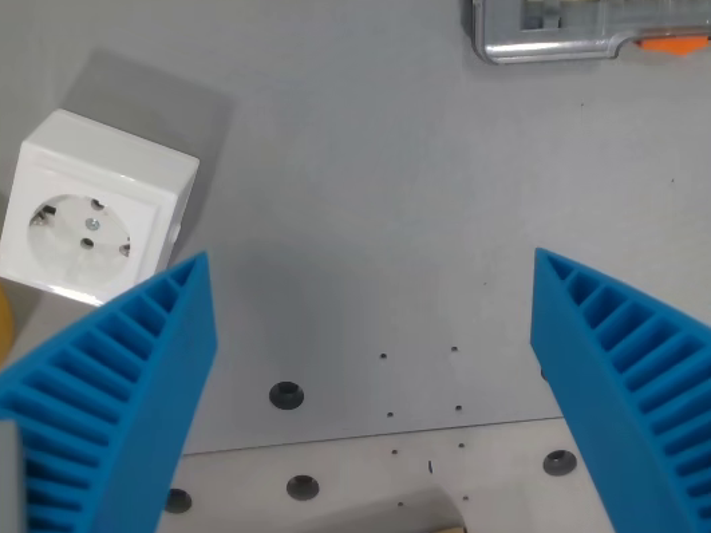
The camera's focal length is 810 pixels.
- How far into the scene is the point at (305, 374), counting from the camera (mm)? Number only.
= 413
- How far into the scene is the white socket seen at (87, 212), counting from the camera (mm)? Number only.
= 339
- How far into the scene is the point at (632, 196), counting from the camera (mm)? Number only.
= 372
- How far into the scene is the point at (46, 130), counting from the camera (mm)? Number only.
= 329
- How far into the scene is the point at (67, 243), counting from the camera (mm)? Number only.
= 341
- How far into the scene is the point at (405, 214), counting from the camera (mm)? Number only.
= 375
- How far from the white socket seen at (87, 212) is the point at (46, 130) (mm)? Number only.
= 36
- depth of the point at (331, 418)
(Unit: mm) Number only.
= 425
